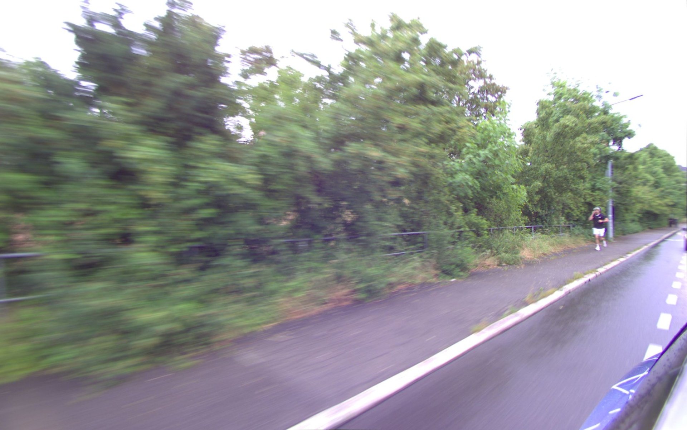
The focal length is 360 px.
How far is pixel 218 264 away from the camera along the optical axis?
4951 mm

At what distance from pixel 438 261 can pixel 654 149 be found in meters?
56.0

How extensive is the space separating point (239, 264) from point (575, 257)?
11.9 metres

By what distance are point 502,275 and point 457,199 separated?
2383mm

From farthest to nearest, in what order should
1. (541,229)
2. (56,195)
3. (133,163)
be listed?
(541,229) > (56,195) > (133,163)

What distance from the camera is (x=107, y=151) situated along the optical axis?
14.0ft

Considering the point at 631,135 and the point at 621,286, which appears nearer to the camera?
the point at 621,286

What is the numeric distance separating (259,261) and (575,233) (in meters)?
17.3

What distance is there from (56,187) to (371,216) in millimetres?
4723

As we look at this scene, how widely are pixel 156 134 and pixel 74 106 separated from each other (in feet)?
3.11

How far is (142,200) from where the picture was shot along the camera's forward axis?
5064 mm

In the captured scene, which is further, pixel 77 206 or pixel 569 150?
pixel 569 150

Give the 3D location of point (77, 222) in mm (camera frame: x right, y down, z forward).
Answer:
(-3267, 137, 4443)

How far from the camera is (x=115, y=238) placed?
187 inches

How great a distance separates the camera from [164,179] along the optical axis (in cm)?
396

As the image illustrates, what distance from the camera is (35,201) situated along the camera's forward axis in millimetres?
4129

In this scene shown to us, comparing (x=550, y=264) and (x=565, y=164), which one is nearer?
(x=550, y=264)

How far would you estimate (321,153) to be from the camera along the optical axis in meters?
6.34

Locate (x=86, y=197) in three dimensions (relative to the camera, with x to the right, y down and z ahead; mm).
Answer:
(-2866, -151, 4035)

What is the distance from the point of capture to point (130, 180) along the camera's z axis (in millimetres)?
4455

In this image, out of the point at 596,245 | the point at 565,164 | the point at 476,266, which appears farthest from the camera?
the point at 596,245

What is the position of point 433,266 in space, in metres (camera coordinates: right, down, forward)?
(2.25, 1.25, 8.40)

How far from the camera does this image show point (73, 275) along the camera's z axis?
3.81 m
